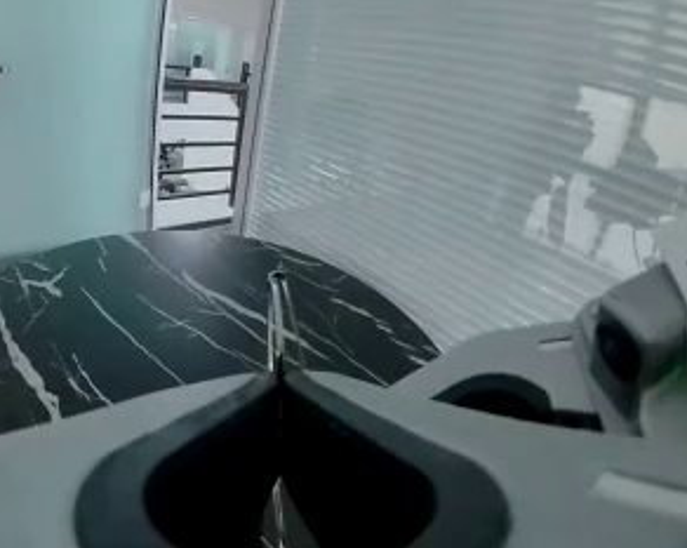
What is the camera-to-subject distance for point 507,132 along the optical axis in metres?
0.555

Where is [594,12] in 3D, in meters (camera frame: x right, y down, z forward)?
(0.401, -0.368, 0.404)

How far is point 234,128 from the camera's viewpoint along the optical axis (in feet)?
7.367

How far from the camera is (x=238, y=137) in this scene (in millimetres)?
2293

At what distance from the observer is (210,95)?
199.0 centimetres

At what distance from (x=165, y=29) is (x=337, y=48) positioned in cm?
122.2

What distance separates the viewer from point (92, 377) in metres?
0.392

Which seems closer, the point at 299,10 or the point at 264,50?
the point at 299,10

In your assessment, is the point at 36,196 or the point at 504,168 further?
the point at 36,196

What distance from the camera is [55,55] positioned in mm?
1008

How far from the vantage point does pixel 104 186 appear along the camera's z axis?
1.485 meters

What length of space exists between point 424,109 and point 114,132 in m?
1.508

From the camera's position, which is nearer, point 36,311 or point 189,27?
point 36,311

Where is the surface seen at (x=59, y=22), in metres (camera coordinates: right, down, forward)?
(-1.168, -1.021, 0.950)

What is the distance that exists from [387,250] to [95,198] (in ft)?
5.020

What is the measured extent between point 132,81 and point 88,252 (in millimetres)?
1246

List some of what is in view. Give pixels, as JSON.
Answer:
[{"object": "thin wire glasses", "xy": [278, 316]}]

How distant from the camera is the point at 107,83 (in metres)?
1.244
